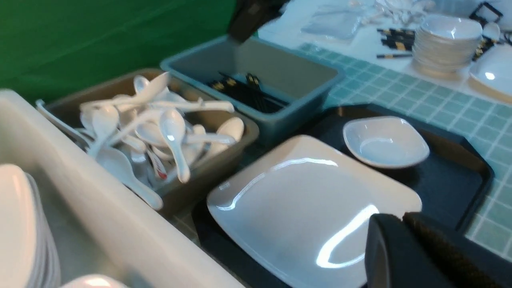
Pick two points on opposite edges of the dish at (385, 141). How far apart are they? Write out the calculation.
Real size ~ 13.0 cm
Opposite edges: (347, 146), (423, 139)
Apparent size = sqrt((423 - 347)**2 + (146 - 139)**2) = 76 px
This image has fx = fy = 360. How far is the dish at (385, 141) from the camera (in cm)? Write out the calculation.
Distance = focal length * real size / apparent size = 360 * 13.0 / 76 = 61.6 cm
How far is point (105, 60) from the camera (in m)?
0.643
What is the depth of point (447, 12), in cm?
117.8
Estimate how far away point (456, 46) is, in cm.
81.1
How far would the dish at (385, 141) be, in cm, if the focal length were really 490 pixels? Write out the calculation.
Distance = focal length * real size / apparent size = 490 * 13.0 / 76 = 83.8 cm
